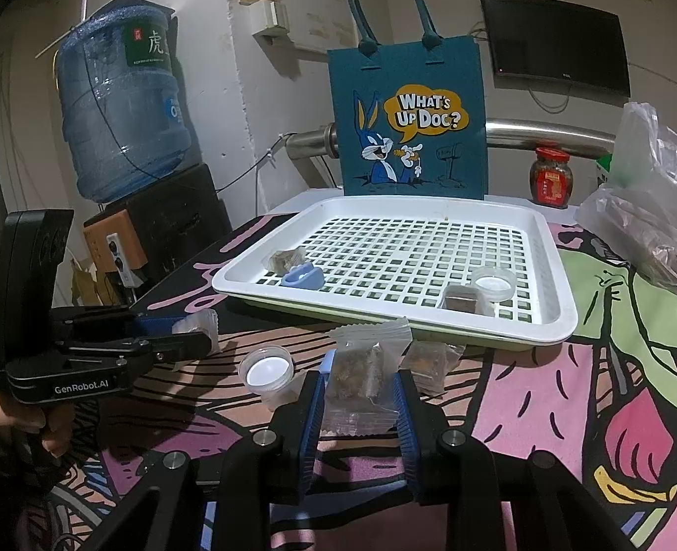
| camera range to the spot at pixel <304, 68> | 67 cm |
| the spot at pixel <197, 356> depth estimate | 18 cm |
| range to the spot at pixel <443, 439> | 7 cm |
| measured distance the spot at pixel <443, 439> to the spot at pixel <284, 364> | 16 cm |
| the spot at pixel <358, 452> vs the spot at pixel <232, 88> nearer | the spot at pixel <358, 452> |
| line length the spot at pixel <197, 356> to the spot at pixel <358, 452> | 12 cm |
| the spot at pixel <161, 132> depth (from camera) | 44 cm |
